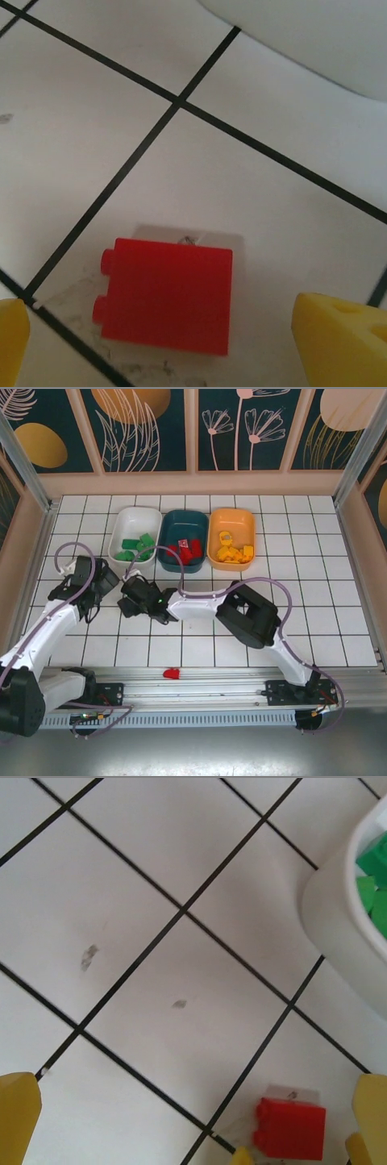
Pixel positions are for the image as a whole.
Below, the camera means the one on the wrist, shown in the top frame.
How far do I shift left or right to line up with the red brick near (x=168, y=294) in m? right by 0.003 m
tcp to the red brick near (x=168, y=294) along the approach axis, how far
Answer in m. approx. 0.007 m
